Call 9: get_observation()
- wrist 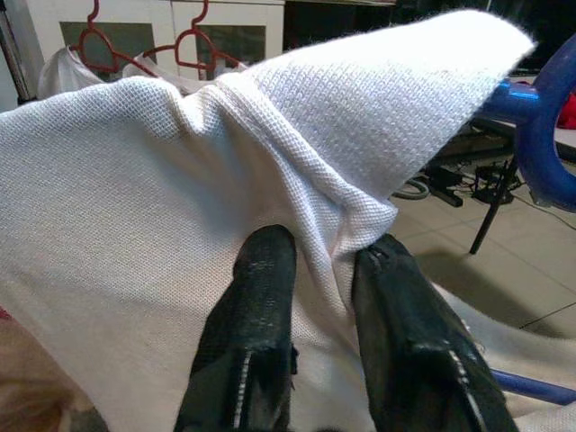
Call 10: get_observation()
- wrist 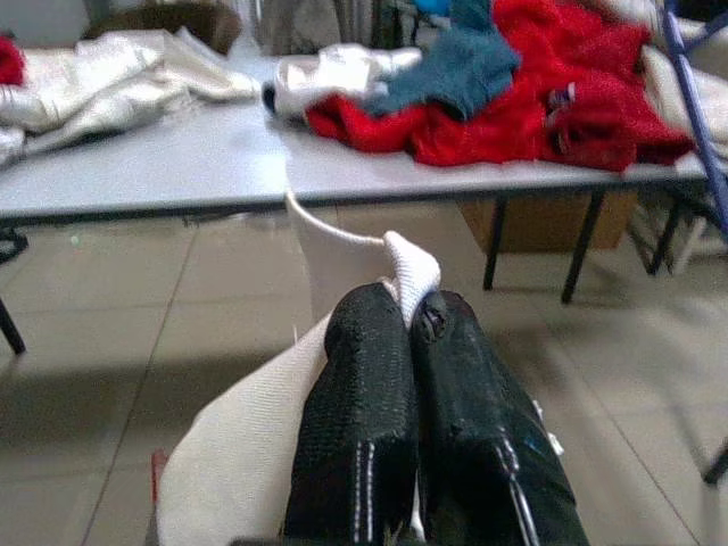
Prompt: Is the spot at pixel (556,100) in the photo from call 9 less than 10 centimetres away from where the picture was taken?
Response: yep

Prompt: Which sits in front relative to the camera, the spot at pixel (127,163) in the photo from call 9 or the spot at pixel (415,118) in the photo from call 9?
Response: the spot at pixel (415,118) in the photo from call 9

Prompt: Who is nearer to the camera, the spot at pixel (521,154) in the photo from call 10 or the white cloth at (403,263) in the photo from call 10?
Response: the white cloth at (403,263) in the photo from call 10

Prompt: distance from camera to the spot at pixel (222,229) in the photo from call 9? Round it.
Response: 10 centimetres

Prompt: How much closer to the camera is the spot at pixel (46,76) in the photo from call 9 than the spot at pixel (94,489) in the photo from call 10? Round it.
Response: 32 centimetres

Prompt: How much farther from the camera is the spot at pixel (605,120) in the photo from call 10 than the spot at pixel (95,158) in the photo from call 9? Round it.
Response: 35 centimetres

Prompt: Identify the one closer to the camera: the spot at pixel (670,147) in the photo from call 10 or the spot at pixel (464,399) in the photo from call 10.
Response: the spot at pixel (464,399) in the photo from call 10

